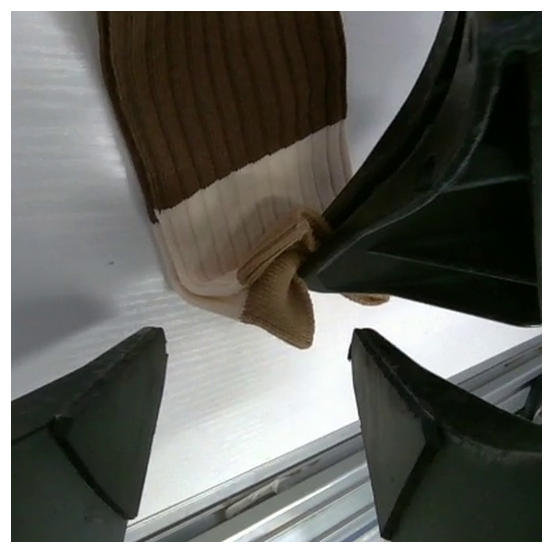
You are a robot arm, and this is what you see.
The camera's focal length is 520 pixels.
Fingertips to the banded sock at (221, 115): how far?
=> about 66 mm
